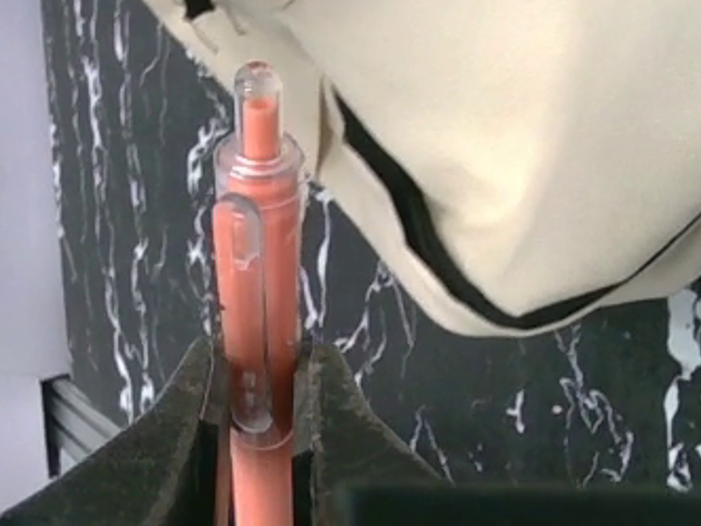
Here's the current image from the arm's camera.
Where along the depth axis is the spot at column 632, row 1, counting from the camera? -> 8.1 inches
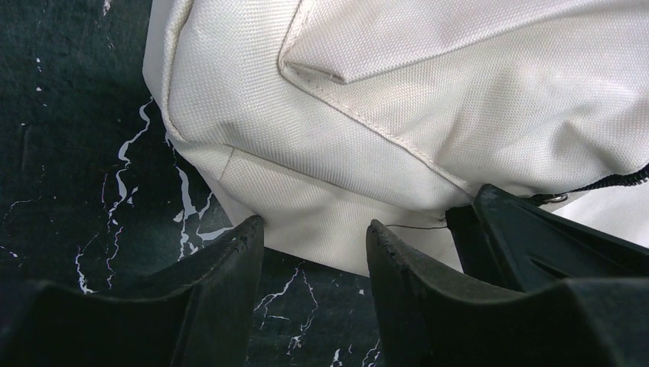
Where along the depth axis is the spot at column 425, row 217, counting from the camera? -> 7.2 inches
